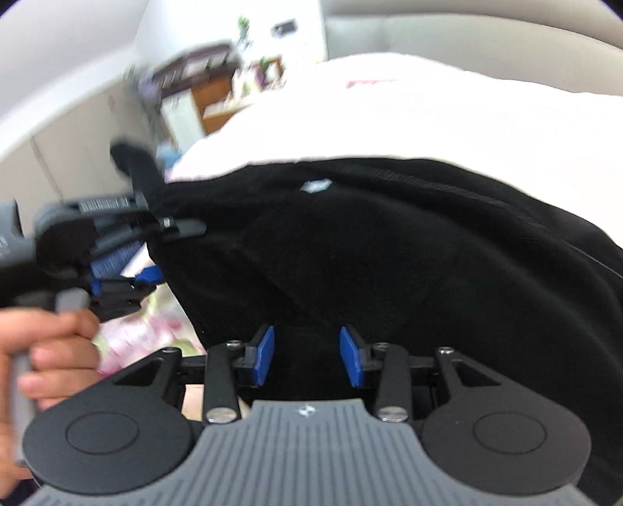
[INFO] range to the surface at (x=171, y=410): 2.2 inches
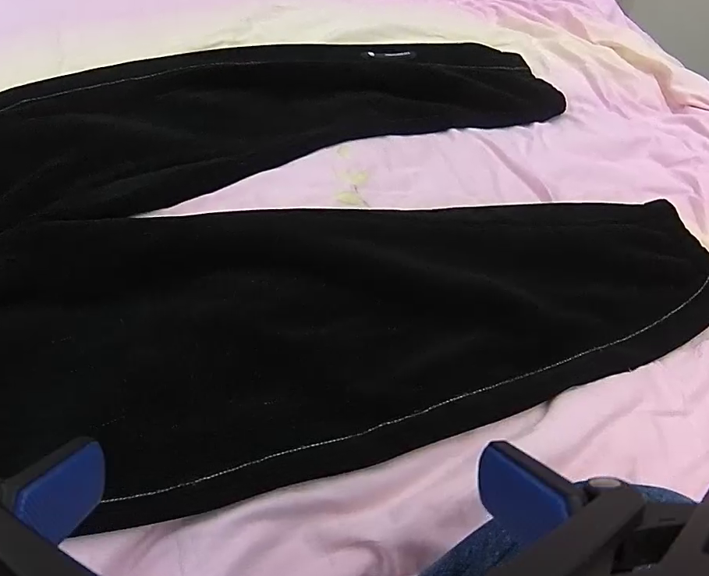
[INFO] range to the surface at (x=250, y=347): 14.8 inches
